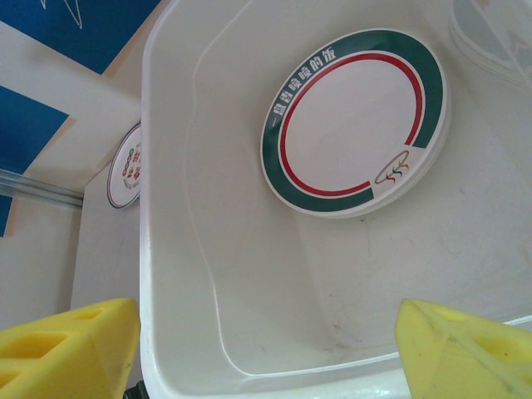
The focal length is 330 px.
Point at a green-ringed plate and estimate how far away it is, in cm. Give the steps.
Pixel: (352, 125)
Edge pixels: (281, 200), (430, 50)
Apparent size = √((430 − 281)² + (200 − 50)²) = 211 px
Actual size ≈ 17.5 cm
Distance = focal length × actual size ÷ apparent size = 330 × 17.5 ÷ 211 = 27.4 cm
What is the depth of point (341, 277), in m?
0.306
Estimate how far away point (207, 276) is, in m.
0.225
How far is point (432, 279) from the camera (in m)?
0.255
